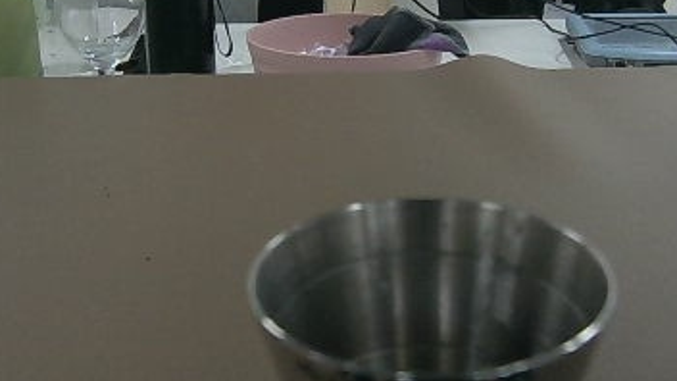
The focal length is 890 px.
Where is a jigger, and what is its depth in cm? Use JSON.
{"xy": [429, 345], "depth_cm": 18.1}
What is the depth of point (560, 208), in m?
0.456
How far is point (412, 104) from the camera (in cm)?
62.7
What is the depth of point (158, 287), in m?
0.376
